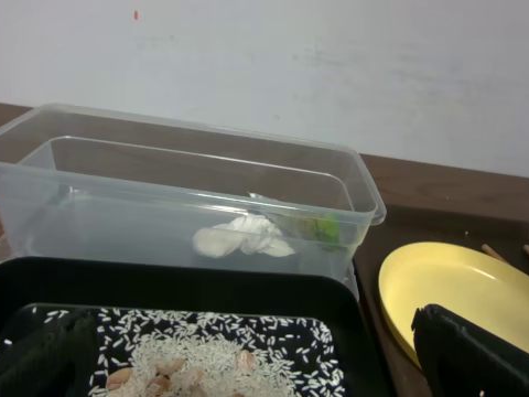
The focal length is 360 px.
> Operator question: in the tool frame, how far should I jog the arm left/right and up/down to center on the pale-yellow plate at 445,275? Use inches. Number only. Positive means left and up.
(-7.7, -6.1)
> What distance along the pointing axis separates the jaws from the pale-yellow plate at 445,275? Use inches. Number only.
8.7
